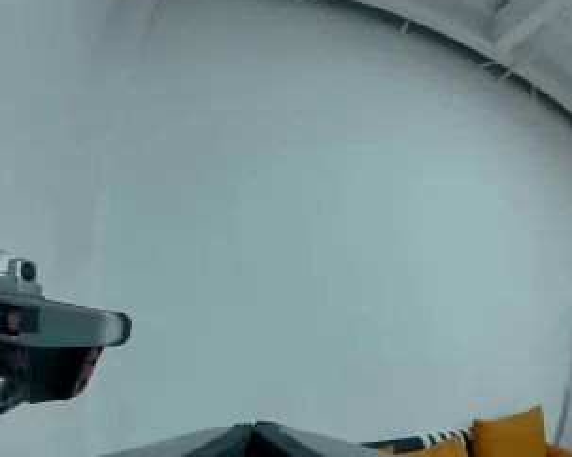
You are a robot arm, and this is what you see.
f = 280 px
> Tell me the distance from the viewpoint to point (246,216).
1.079 m.
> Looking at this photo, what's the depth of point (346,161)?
1.234 m.
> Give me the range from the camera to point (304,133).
1.214 m.
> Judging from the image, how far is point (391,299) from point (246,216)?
0.693 m.
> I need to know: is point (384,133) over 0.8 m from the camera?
Yes.
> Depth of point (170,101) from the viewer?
1.107 m.
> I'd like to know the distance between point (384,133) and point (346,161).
0.274 m.
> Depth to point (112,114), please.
1.038 m.
